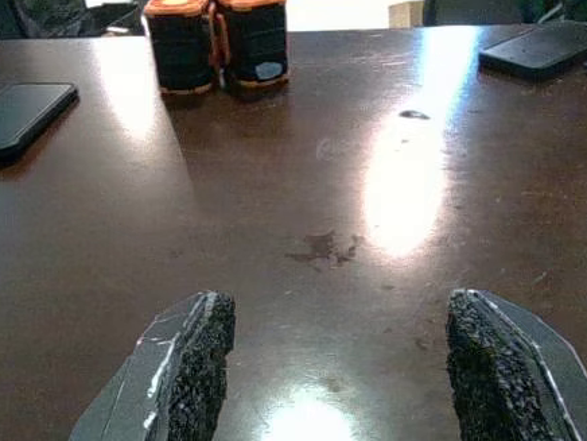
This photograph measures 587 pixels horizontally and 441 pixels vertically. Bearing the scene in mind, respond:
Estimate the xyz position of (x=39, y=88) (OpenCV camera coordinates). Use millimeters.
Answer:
(-257, -133, 564)

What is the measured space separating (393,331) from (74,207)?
0.807 ft

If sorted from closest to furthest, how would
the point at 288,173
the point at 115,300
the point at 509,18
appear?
1. the point at 115,300
2. the point at 288,173
3. the point at 509,18

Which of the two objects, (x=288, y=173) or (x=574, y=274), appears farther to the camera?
(x=288, y=173)

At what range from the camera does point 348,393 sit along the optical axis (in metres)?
0.249

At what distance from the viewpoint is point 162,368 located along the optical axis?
0.081m

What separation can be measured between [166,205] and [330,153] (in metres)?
0.137

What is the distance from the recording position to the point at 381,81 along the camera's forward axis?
1.868 ft

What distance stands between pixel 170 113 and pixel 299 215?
0.702ft

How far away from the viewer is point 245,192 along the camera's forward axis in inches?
15.83

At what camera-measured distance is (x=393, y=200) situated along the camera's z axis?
38.4 centimetres

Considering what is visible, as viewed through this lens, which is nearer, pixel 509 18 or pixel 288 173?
pixel 288 173

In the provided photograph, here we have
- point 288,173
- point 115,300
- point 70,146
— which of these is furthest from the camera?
point 70,146

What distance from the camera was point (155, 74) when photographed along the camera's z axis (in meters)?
0.613

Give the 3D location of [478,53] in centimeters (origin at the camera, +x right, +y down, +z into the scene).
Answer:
(19.2, -17.2, 59.5)

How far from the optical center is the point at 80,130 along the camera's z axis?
50.4 centimetres

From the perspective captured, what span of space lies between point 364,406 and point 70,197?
274 mm

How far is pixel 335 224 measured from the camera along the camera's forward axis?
0.363 metres

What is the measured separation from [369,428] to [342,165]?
0.234m

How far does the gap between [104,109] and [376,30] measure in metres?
0.354

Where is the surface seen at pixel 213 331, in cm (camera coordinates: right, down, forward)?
(-1.4, 2.0, 9.8)

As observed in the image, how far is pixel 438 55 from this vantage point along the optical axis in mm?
622

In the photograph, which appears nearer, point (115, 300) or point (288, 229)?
point (115, 300)
